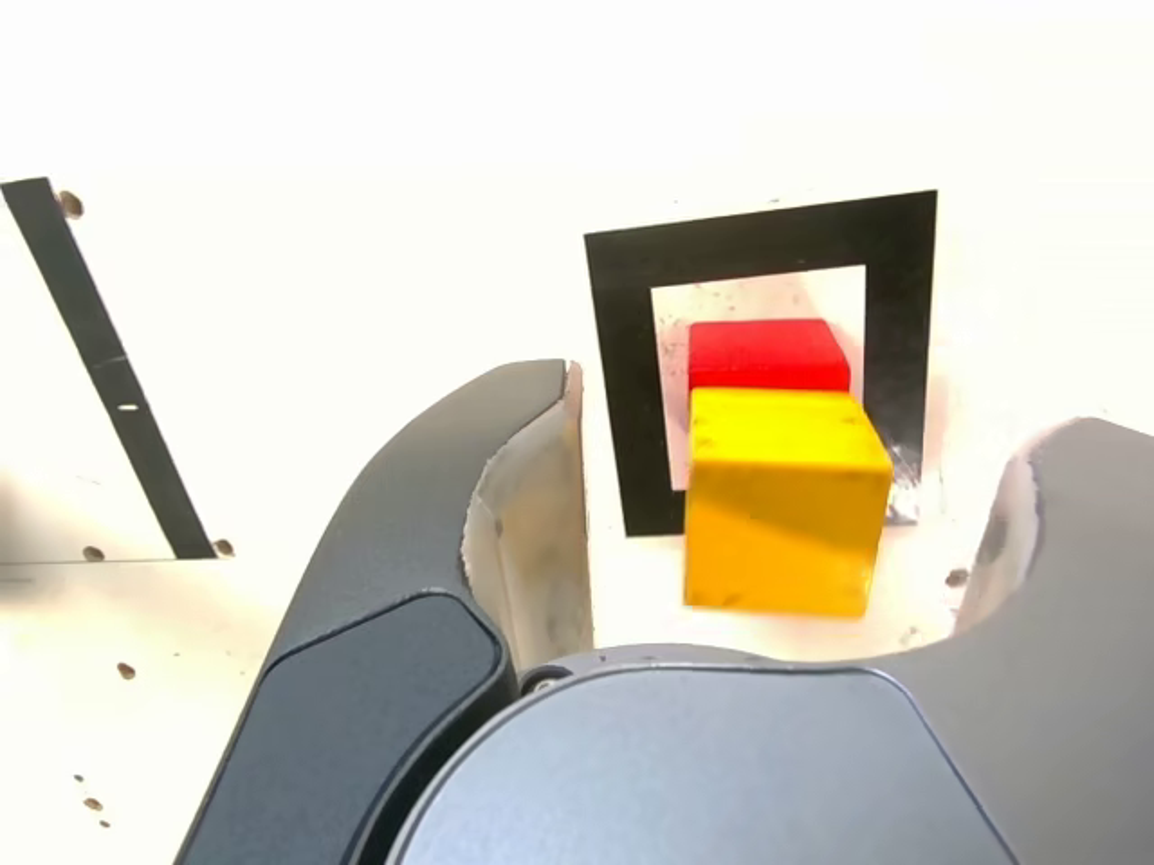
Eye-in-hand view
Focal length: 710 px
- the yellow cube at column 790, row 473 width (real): 4.0 centimeters
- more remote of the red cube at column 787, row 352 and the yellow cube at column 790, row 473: The red cube
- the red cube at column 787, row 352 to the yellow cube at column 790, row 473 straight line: 5.2 centimeters
